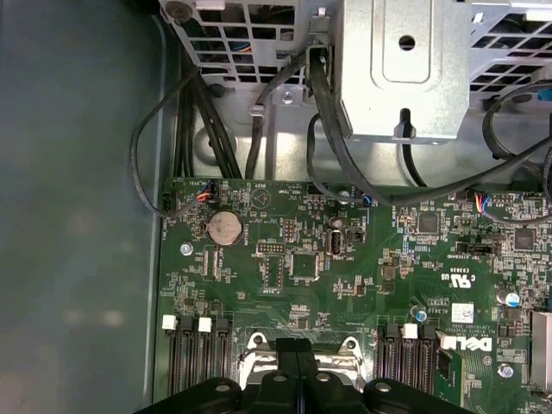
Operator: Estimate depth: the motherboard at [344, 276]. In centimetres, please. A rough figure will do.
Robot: approximately 21 centimetres
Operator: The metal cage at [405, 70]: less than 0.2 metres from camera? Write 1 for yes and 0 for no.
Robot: 1
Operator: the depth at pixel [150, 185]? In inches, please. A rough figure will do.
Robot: approximately 8 inches
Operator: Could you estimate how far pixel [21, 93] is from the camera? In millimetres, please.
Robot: approximately 99 millimetres
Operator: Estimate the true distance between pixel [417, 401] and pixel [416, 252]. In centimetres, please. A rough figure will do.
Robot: approximately 12 centimetres
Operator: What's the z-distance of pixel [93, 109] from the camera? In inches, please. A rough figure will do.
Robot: approximately 5 inches
